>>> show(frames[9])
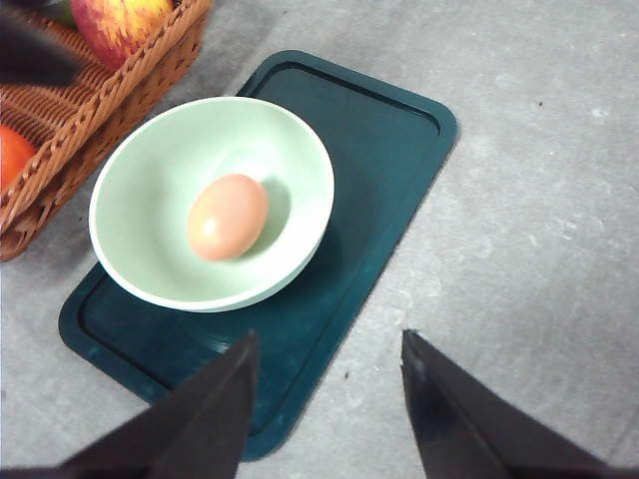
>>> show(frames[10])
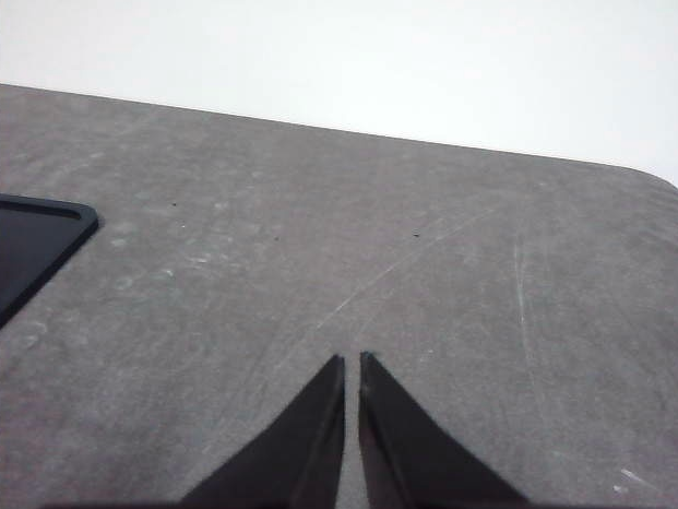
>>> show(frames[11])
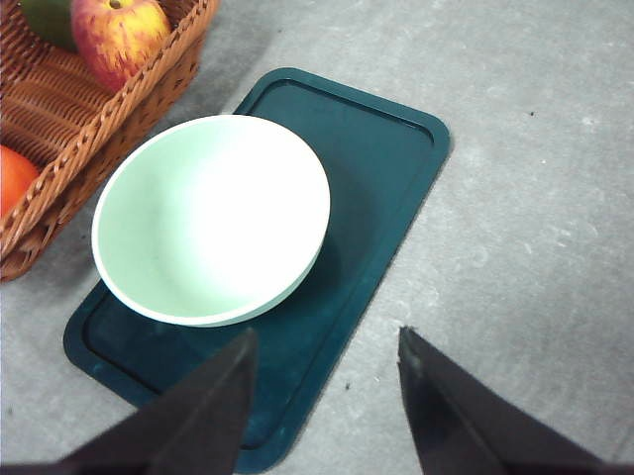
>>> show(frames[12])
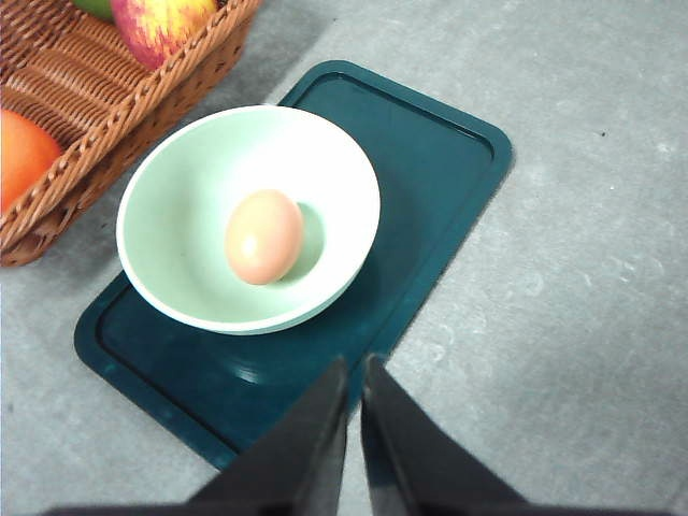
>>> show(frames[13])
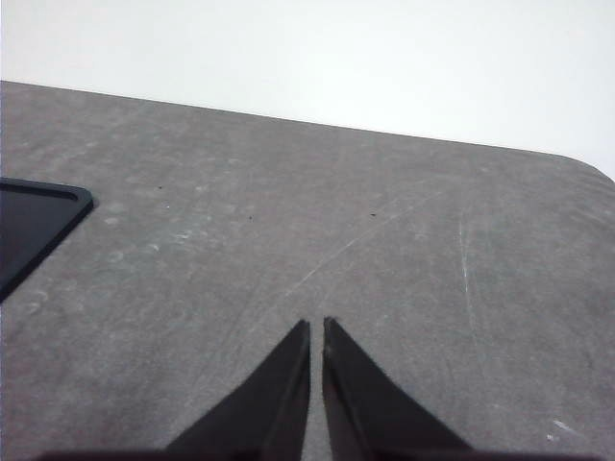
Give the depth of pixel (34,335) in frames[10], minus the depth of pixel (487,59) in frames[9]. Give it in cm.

-5.3 centimeters.

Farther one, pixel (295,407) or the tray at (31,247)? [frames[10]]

The tray at (31,247).

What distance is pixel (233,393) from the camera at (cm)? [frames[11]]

Approx. 9.8 centimeters.

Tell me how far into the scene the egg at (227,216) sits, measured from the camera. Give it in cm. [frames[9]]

Approx. 25.9 centimeters.

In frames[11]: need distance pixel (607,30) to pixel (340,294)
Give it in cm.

Approx. 31.1 centimeters.

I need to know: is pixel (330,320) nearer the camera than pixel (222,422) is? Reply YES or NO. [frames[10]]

NO.

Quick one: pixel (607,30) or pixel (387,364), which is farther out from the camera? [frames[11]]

Pixel (607,30).

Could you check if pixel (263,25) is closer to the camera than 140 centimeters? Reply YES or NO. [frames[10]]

YES.

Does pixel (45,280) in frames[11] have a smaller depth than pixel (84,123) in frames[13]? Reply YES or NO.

YES.

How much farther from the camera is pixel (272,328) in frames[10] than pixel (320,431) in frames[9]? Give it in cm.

8.0 centimeters.

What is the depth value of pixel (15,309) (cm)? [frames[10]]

Approx. 31.2 centimeters.

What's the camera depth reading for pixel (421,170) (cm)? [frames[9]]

Approx. 30.6 centimeters.

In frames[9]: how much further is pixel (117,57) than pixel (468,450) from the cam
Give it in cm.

Approx. 24.1 centimeters.

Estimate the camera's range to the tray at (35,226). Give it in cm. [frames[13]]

Approx. 36.0 centimeters.

